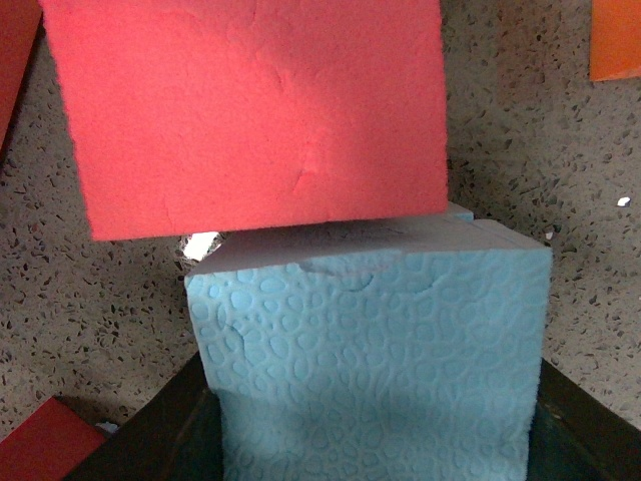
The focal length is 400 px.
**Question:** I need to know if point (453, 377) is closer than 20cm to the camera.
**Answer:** Yes

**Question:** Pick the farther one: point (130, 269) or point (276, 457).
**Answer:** Point (130, 269)

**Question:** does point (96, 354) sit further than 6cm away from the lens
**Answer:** Yes

